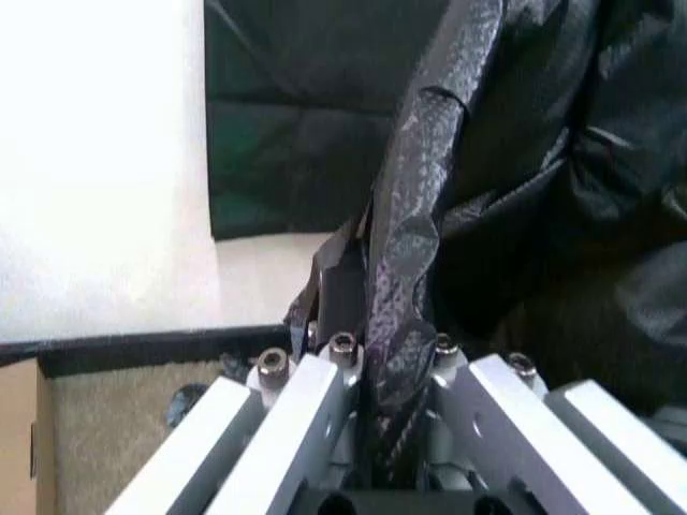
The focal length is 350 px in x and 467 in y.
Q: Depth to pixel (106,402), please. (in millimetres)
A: About 460 mm.
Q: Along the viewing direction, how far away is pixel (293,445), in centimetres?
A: About 6.3 cm.
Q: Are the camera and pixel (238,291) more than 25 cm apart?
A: Yes.
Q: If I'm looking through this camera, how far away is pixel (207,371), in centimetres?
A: About 51.8 cm.
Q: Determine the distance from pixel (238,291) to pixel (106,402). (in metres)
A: About 0.206 m.
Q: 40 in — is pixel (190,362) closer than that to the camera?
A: Yes.
